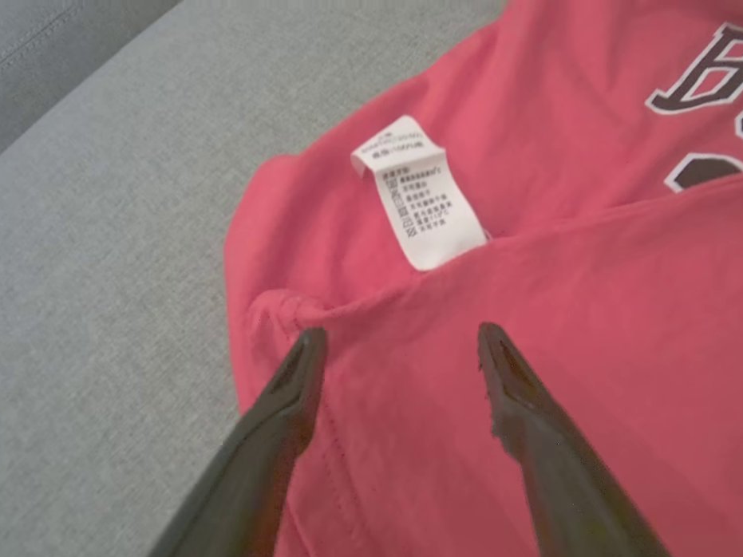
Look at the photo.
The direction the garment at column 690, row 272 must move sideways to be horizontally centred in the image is left.
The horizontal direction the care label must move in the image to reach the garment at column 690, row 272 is right.
